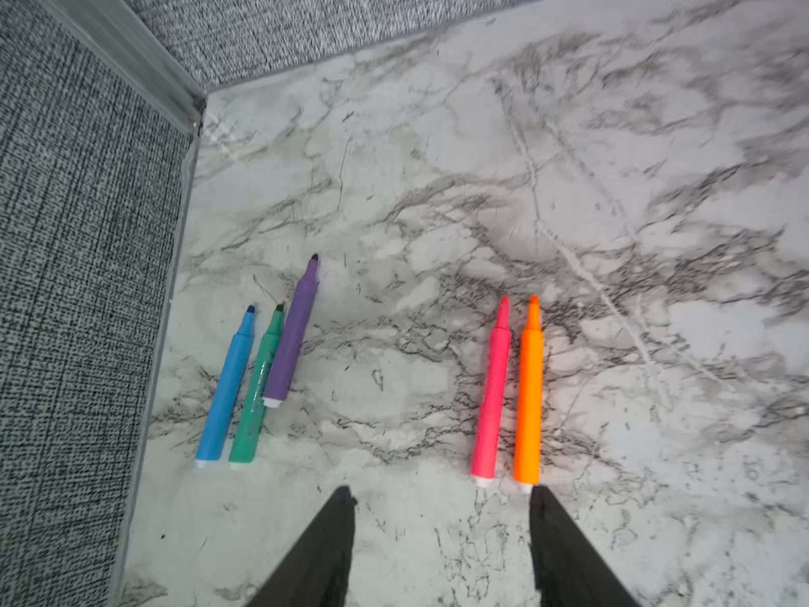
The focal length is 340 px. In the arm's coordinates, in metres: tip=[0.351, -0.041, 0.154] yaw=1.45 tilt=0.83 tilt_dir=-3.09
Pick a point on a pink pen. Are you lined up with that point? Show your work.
Pink pen: pixel (488, 424)
Going straight down, the gripper lands at: (477, 467)
Offset right in the image ≈ 0.008 m
Offset up in the image ≈ 0.024 m
Image right, in the arm's axes = (cos(yaw), sin(yaw)) = (cos(1.45), sin(1.45)) = (0.121, 0.993)
Image up, in the arm's axes = (-sin(yaw), cos(yaw)) = (-0.993, 0.121)
Move = offset right × image right + offset up × image up = 0.008 × (0.121, 0.993) + 0.024 × (-0.993, 0.121) = (-0.023, 0.011) m
Goal = tip + move = (0.351, -0.041) + (-0.023, 0.011) = (0.328, -0.030) m
Distance to move = √((-0.023)² + 0.011²) = 0.025 m
Lined up (within 0.02 m)? 0.025 ≥ 0.02, so no
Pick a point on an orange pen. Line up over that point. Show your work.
Orange pen: pixel (532, 338)
Going straight down, the gripper lands at: (477, 467)
Offset right in the image ≈ 0.042 m
Offset up in the image ≈ 0.078 m
Image right, in the arm's axes = (cos(yaw), sin(yaw)) = (cos(1.45), sin(1.45)) = (0.121, 0.993)
Image up, in the arm's axes = (-sin(yaw), cos(yaw)) = (-0.993, 0.121)
Move = offset right × image right + offset up × image up = 0.042 × (0.121, 0.993) + 0.078 × (-0.993, 0.121) = (-0.072, 0.051) m
Goal = tip + move = (0.351, -0.041) + (-0.072, 0.051) = (0.279, 0.010) m
Distance to move = √((-0.072)² + 0.051²) = 0.088 m
Lined up already (within 0.02 m)? 0.088 ≥ 0.02, so no
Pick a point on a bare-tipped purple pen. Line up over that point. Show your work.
Bare-tipped purple pen: pixel (296, 321)
Going straight down, the gripper lands at: (477, 467)
Offset right in the image ≈ -0.142 m
Offset up in the image ≈ 0.102 m
Image right, in the arm's axes = (cos(yaw), sin(yaw)) = (cos(1.45), sin(1.45)) = (0.121, 0.993)
Image up, in the arm's axes = (-sin(yaw), cos(yaw)) = (-0.993, 0.121)
Move = offset right × image right + offset up × image up = -0.142 × (0.121, 0.993) + 0.102 × (-0.993, 0.121) = (-0.118, -0.129) m
Goal = tip + move = (0.351, -0.041) + (-0.118, -0.129) = (0.233, -0.170) m
Distance to move = √((-0.118)² + (-0.129)²) = 0.175 m
Lined up already (within 0.02 m)? 0.175 ≥ 0.02, so no
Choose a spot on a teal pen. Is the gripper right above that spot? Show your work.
Teal pen: pixel (249, 428)
Going straight down, the gripper lands at: (477, 467)
Offset right in the image ≈ -0.174 m
Offset up in the image ≈ 0.024 m
Image right, in the arm's axes = (cos(yaw), sin(yaw)) = (cos(1.45), sin(1.45)) = (0.121, 0.993)
Image up, in the arm's axes = (-sin(yaw), cos(yaw)) = (-0.993, 0.121)
Move = offset right × image right + offset up × image up = -0.174 × (0.121, 0.993) + 0.024 × (-0.993, 0.121) = (-0.045, -0.170) m
Goal = tip + move = (0.351, -0.041) + (-0.045, -0.170) = (0.306, -0.211) m
Distance to move = √((-0.045)² + (-0.170)²) = 0.176 m
Lined up (within 0.02 m)? 0.176 ≥ 0.02, so no
